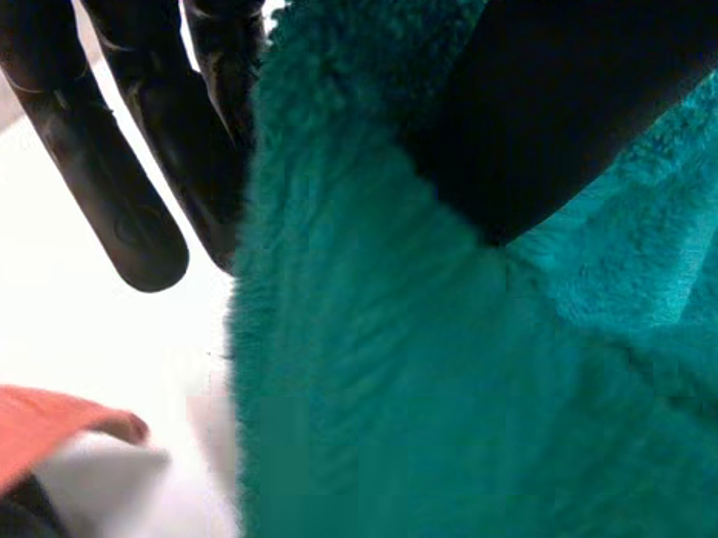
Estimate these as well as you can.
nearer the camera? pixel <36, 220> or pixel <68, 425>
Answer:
pixel <68, 425>
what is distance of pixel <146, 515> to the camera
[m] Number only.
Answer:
0.201
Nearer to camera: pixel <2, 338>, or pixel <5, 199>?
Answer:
pixel <2, 338>
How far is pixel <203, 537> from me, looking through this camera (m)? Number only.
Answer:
0.192
